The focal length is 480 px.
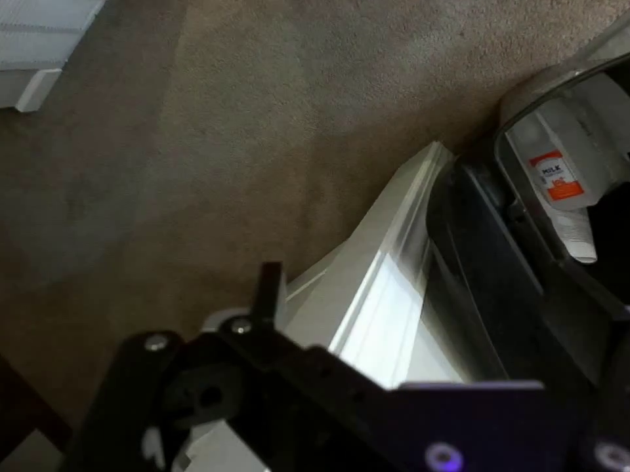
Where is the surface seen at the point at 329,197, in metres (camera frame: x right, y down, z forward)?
(0.041, -0.109, 1.370)

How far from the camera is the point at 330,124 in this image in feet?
4.26

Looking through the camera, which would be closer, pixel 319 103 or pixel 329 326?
pixel 329 326

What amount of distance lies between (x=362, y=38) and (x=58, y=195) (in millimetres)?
1147

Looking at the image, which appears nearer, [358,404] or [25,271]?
[358,404]

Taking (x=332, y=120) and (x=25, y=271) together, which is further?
(x=25, y=271)

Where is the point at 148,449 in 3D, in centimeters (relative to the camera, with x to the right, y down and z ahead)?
(-2.7, 3.5, 8.0)

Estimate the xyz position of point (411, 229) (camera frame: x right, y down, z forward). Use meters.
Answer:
(0.122, -0.009, 0.608)

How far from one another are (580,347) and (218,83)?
134.9 cm

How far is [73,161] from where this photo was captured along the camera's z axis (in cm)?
159.7

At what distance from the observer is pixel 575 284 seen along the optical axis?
140mm

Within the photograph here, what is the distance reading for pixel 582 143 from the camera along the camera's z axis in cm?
93.2

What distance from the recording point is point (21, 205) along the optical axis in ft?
5.66

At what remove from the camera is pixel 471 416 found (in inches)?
3.45

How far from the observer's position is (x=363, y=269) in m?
0.49

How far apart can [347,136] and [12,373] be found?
1.76 metres

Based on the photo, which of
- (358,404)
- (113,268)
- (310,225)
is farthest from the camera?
(113,268)

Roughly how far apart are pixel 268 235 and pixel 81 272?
0.76 m

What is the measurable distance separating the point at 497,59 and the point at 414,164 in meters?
0.34

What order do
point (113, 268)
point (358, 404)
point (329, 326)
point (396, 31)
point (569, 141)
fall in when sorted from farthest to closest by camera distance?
1. point (113, 268)
2. point (396, 31)
3. point (569, 141)
4. point (329, 326)
5. point (358, 404)

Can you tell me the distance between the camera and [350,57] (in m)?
1.23

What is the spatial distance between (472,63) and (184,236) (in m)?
0.99

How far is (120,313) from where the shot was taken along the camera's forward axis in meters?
1.76
